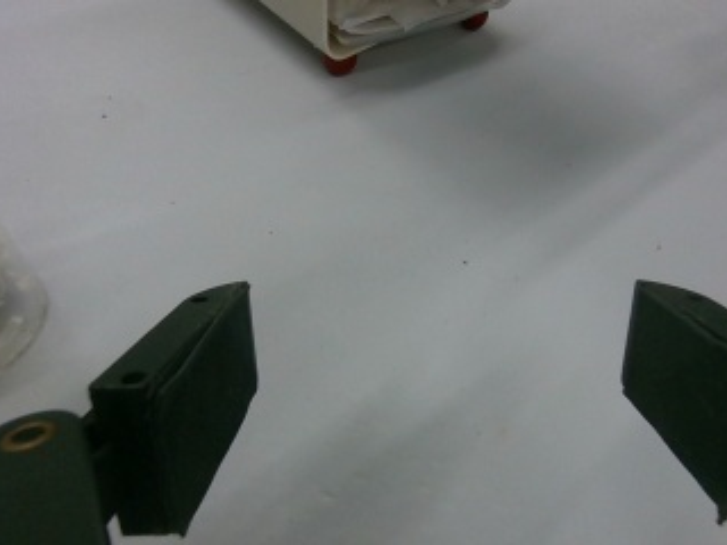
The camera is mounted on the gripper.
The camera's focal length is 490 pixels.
### What's the z-distance of point (530, 375) from the camera?
14.6 cm

### How far into the scene is point (191, 21), counting from the camera?
27.0 cm

### I'm trying to figure out how much farther back point (625, 194) is than point (387, 282). Any idea?
3.2 cm

### What is the distance between the camera and point (637, 87)?
25.3 cm

### distance from camera to point (569, 314)?
16.0 cm

